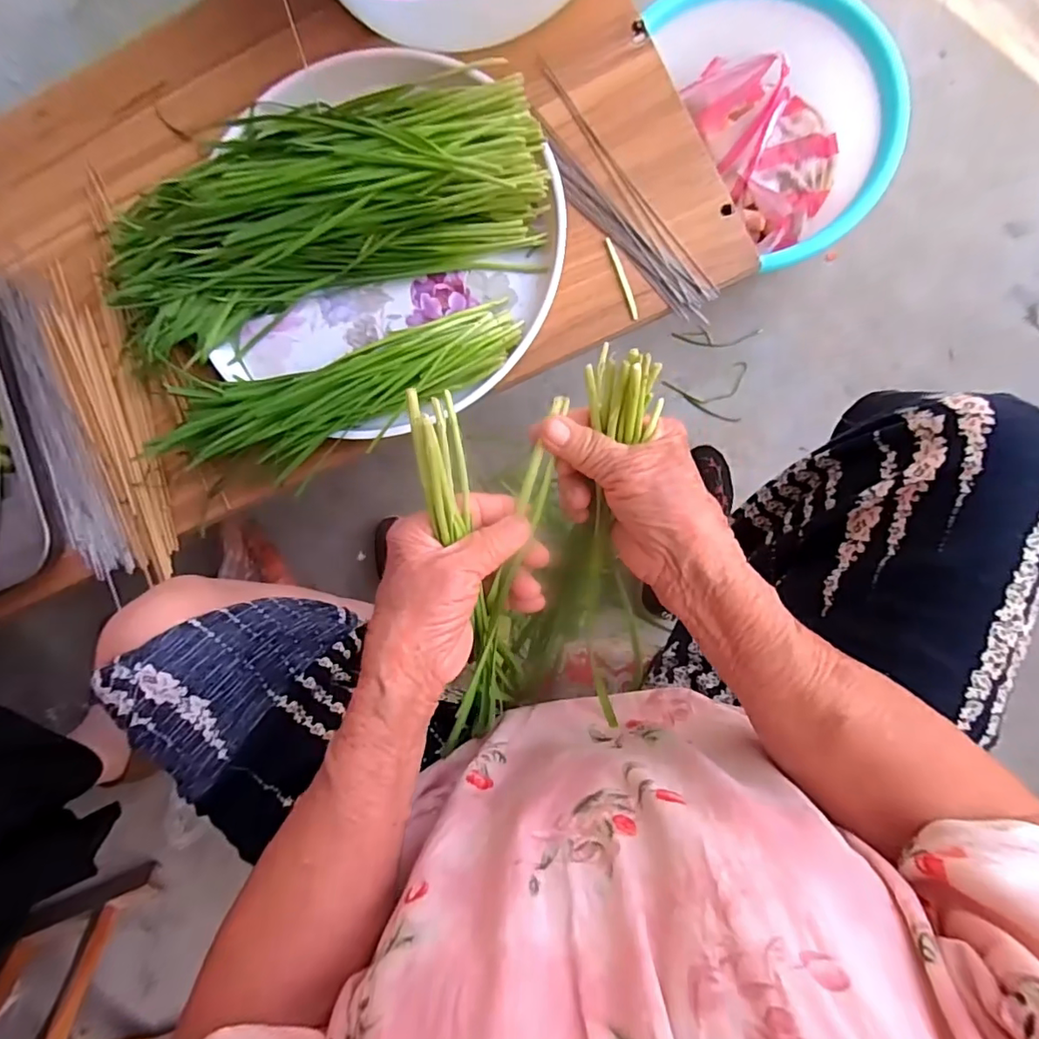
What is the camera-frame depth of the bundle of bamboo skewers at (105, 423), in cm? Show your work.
Edges: (48, 270), (172, 573)
Physical span across the view ≈ 31.8 cm
Span in pixels = sqrt((172 - 48)^2 + (573 - 270)^2) = 327 px
Focal length ≈ 540 px
Distance = focal length * physical span / span in pixels = 540 * 31.8 / 327 = 52.5 cm
